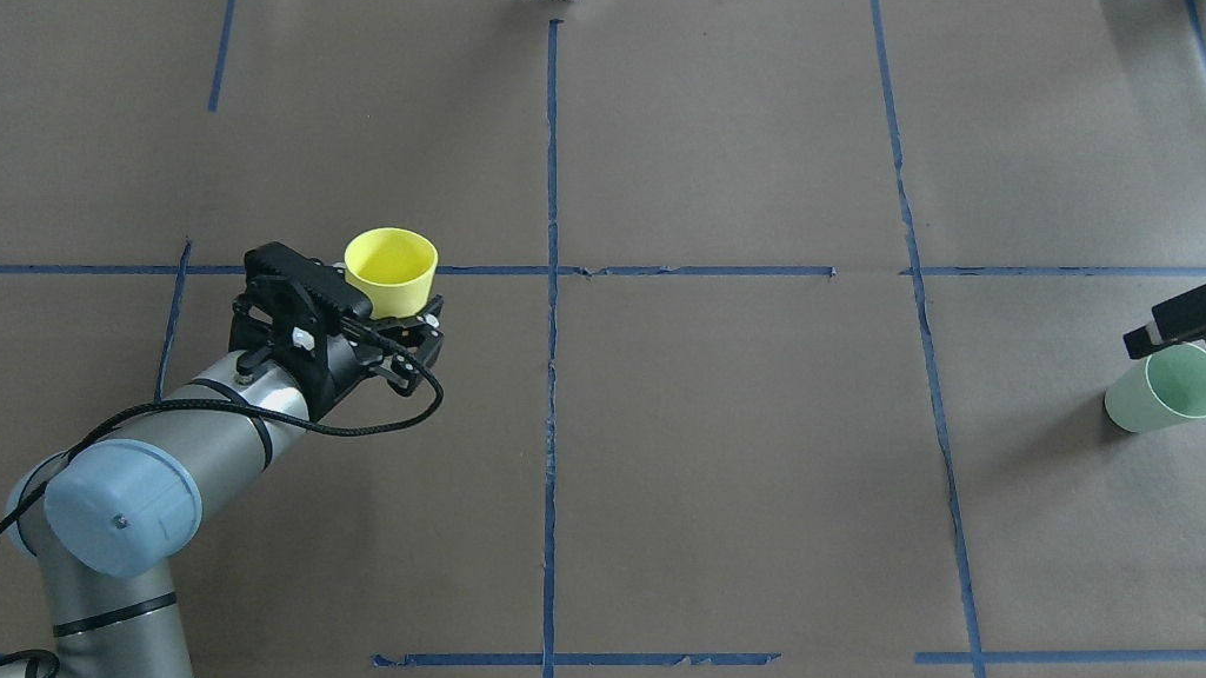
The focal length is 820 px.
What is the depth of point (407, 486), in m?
0.81
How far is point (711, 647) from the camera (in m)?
0.76
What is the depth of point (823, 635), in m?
0.77
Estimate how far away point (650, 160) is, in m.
0.95
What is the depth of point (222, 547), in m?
0.79
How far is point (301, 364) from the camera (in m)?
0.56
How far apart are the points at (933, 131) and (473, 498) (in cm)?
68.1
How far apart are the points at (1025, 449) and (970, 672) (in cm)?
23.0
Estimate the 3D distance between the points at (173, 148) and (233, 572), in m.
0.49
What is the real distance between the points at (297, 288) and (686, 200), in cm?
52.4
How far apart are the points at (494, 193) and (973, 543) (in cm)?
61.6
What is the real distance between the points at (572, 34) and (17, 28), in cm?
68.3
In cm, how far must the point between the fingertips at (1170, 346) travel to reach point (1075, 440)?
19.7
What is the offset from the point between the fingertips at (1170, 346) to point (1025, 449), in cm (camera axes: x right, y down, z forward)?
-2.2, 9.8, 17.0
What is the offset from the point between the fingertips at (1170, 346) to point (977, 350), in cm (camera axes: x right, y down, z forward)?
-5.4, -0.2, 20.4
